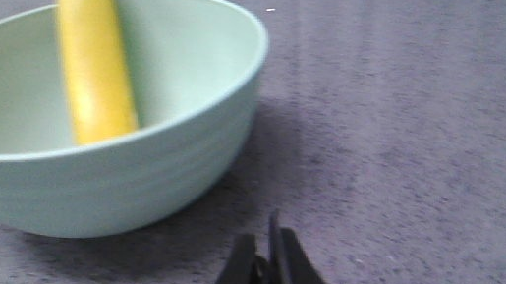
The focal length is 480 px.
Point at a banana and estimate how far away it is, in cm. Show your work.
Position in the image: (101, 109)
Endpoints: (60, 50), (121, 39)
Size in pixels = √((121 − 60)² + (50 − 39)²) = 62 px
Real size ≈ 3.9 cm
Distance = focal length × real size / size in pixels = 480 × 3.9 / 62 = 30.2 cm
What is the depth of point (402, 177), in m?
0.316
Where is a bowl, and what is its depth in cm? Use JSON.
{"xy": [196, 49], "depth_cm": 35.5}
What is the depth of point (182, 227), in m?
0.292
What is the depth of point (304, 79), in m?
0.434
